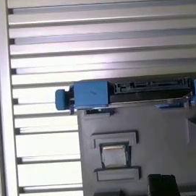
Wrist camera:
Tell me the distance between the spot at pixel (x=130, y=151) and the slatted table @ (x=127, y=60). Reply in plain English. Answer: Measured point to point, the spot at pixel (x=130, y=151) and the slatted table @ (x=127, y=60) are 11.9 centimeters apart.
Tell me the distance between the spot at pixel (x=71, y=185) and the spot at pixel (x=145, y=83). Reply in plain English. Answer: Measured point to point, the spot at pixel (x=71, y=185) and the spot at pixel (x=145, y=83) are 22.2 centimeters apart.
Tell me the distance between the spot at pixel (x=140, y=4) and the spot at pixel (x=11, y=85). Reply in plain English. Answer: Measured point to point, the spot at pixel (x=140, y=4) and the spot at pixel (x=11, y=85) are 20.1 centimeters apart.
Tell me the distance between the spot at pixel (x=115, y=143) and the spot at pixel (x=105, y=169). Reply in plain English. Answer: Measured point to point, the spot at pixel (x=115, y=143) and the spot at pixel (x=105, y=169) are 3.7 centimeters apart.
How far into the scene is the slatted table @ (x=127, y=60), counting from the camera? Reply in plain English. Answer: Looking through the camera, the slatted table @ (x=127, y=60) is about 37.6 centimeters away.
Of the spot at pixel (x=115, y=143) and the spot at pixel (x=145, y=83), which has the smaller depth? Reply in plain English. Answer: The nearer to the camera, of the spot at pixel (x=115, y=143) and the spot at pixel (x=145, y=83), is the spot at pixel (x=145, y=83).
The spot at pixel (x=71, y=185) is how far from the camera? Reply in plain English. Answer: From the viewpoint of this photo, the spot at pixel (x=71, y=185) is 38.9 centimeters away.
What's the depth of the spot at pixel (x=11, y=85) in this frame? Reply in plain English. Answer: Seen from the camera, the spot at pixel (x=11, y=85) lies at a depth of 40.0 centimeters.
